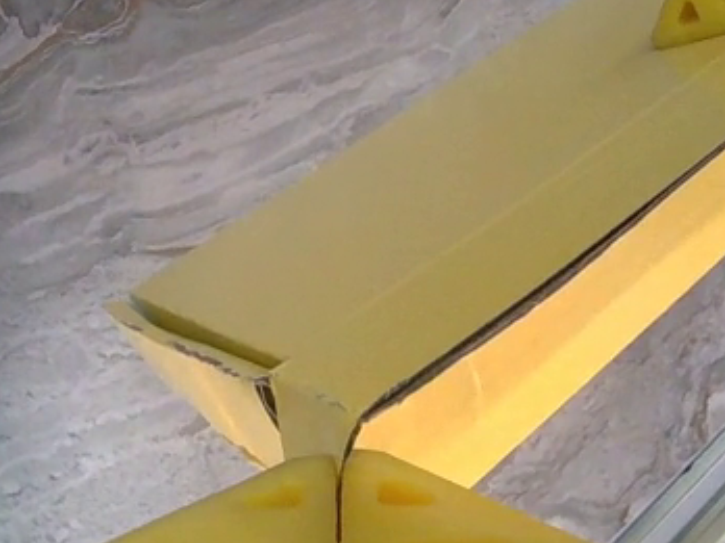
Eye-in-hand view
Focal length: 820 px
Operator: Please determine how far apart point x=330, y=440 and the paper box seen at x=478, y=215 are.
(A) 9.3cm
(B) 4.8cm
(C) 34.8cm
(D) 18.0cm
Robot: (B)
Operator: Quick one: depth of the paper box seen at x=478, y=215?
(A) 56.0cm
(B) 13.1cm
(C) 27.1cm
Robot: (B)
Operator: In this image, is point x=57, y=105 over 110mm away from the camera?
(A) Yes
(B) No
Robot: (A)
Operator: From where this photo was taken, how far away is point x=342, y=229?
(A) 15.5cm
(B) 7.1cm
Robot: (A)
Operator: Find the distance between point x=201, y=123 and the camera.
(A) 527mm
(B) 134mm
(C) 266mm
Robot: (C)
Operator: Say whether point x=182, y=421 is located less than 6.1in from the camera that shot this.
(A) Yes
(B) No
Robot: (B)
